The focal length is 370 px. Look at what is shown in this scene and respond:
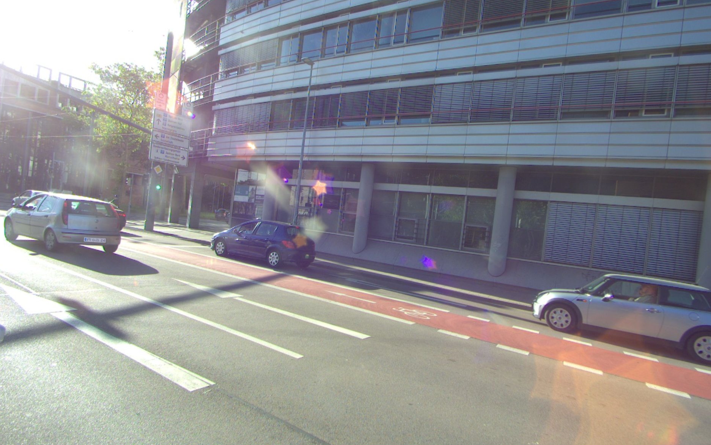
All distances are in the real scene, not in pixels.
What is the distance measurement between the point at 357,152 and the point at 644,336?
1195 cm

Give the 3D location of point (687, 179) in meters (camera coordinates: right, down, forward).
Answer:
(10.63, -1.31, 11.98)

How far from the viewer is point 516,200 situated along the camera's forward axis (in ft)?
46.8

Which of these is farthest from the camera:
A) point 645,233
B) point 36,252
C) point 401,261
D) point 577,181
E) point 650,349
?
point 401,261

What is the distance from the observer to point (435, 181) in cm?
1595

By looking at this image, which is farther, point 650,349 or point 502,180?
point 502,180

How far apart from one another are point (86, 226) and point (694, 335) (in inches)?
535

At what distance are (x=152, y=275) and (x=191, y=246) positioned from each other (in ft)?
27.0

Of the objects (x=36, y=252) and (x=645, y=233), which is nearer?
(x=36, y=252)

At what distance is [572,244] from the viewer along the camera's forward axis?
1320cm

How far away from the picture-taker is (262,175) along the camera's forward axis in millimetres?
23014

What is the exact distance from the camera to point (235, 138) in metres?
21.3

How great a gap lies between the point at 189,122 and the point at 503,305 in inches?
814

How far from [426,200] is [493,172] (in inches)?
118

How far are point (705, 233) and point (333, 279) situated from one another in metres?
11.3

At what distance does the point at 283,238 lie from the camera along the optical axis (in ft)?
40.5

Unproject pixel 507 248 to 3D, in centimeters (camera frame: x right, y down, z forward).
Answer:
(568, 93, 1391)

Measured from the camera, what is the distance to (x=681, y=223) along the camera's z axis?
466 inches

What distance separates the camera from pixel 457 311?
891 centimetres

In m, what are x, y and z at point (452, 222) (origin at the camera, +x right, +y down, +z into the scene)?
(4.00, 0.02, 15.48)

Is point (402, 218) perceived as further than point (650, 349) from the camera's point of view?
Yes

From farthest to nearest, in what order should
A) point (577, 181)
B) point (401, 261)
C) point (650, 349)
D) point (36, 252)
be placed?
point (401, 261) → point (577, 181) → point (36, 252) → point (650, 349)

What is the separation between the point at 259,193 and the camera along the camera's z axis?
23.1m
